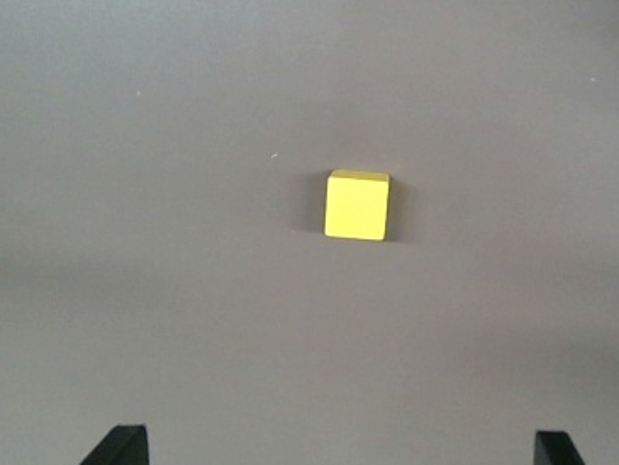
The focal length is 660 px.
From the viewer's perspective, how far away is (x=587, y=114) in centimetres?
53.9

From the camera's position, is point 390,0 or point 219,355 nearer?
point 390,0

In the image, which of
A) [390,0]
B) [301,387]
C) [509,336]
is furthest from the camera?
[301,387]

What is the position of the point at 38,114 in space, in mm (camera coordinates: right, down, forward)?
(-239, -106, 611)

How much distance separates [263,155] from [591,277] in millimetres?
315

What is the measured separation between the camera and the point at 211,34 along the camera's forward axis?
1.873ft

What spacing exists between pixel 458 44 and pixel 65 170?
36.8 cm

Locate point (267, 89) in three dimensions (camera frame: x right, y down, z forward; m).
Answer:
(-0.036, -0.125, 0.575)

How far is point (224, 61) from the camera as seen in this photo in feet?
1.886

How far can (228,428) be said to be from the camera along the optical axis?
66.1 cm

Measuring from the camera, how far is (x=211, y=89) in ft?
1.911

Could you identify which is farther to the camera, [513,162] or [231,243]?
[231,243]

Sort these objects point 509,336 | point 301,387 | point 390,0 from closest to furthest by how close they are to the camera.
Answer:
point 390,0
point 509,336
point 301,387

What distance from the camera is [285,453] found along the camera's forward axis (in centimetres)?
65.9

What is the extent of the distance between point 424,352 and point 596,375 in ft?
0.535

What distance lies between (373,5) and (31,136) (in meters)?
0.327

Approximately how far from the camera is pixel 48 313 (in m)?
0.658

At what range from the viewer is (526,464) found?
2.051 ft

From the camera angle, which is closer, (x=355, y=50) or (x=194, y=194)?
(x=355, y=50)

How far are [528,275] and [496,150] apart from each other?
119 millimetres

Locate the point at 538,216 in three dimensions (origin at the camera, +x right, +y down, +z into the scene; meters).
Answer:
(0.204, -0.014, 0.566)

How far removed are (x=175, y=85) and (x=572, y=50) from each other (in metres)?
0.344

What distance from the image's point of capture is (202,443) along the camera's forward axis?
669mm
